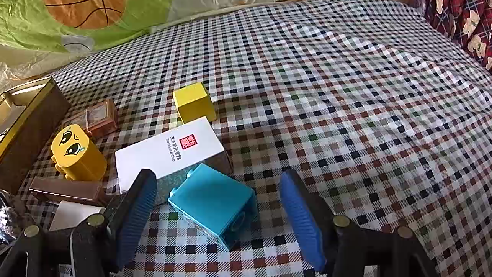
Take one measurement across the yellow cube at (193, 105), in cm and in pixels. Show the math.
Real span ≈ 2.9 cm
Edges: (177, 110), (211, 100)
Span in pixels = √((211 - 177)² + (110 - 100)²) = 35 px
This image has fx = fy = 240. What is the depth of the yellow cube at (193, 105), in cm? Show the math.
Distance = focal length · real span / span in pixels = 240 · 2.9 / 35 = 19.9 cm
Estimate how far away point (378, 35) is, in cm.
26.1
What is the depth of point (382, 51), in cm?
23.1
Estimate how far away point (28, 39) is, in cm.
35.0
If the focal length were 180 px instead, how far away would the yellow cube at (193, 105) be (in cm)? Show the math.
Distance = focal length · real span / span in pixels = 180 · 2.9 / 35 = 14.9 cm
